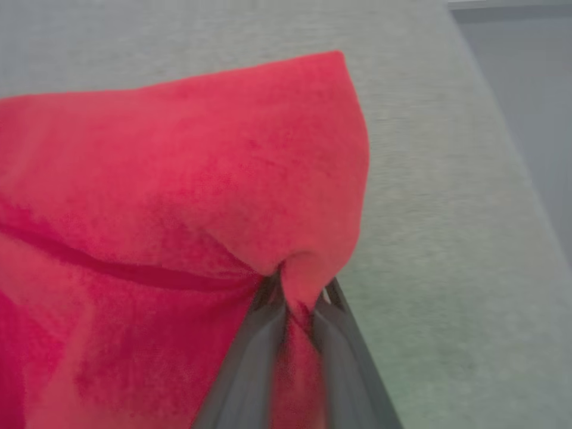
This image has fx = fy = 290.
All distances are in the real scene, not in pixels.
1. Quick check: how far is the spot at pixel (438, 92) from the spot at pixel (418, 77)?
1.8cm
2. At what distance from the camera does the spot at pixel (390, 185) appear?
16.8cm
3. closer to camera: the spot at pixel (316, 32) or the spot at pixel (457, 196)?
the spot at pixel (457, 196)
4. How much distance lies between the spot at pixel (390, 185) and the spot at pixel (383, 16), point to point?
13.2cm
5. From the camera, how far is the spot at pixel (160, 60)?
18.5cm
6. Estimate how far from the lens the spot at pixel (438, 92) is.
18.4cm
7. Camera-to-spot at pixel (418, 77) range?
19.0cm
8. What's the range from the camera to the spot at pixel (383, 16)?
20.7cm
